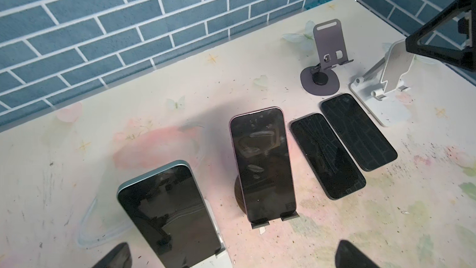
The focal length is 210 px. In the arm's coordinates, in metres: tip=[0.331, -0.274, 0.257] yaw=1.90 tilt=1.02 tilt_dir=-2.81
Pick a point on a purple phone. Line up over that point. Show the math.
Purple phone: at (263, 165)
Going straight down, the gripper lands at: (234, 257)
Gap right in the picture ≈ 0.038 m
Gap up in the picture ≈ 0.093 m
Picture right, in the arm's axes = (cos(yaw), sin(yaw)) = (cos(1.90), sin(1.90)) = (-0.323, 0.946)
Picture up, in the arm's axes = (-sin(yaw), cos(yaw)) = (-0.946, -0.323)
Move = gap right · picture right + gap up · picture up = 0.038 · (-0.323, 0.946) + 0.093 · (-0.946, -0.323) = (-0.100, 0.006) m
New position = tip + move = (0.331, -0.274) + (-0.100, 0.006) = (0.231, -0.268) m
Length of the move = √((-0.100)² + 0.006²) = 0.100 m
Already lined up (within 0.02 m)? 0.100 ≥ 0.02, so no
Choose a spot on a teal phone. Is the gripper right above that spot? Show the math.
Teal phone: at (167, 216)
Going straight down, the gripper lands at: (234, 257)
Gap right in the picture ≈ -0.068 m
Gap up in the picture ≈ 0.032 m
Picture right, in the arm's axes = (cos(yaw), sin(yaw)) = (cos(1.90), sin(1.90)) = (-0.323, 0.946)
Picture up, in the arm's axes = (-sin(yaw), cos(yaw)) = (-0.946, -0.323)
Move = gap right · picture right + gap up · picture up = -0.068 · (-0.323, 0.946) + 0.032 · (-0.946, -0.323) = (-0.008, -0.075) m
New position = tip + move = (0.331, -0.274) + (-0.008, -0.075) = (0.323, -0.349) m
Length of the move = √((-0.008)² + (-0.075)²) = 0.075 m
Lined up (within 0.02 m)? 0.075 ≥ 0.02, so no
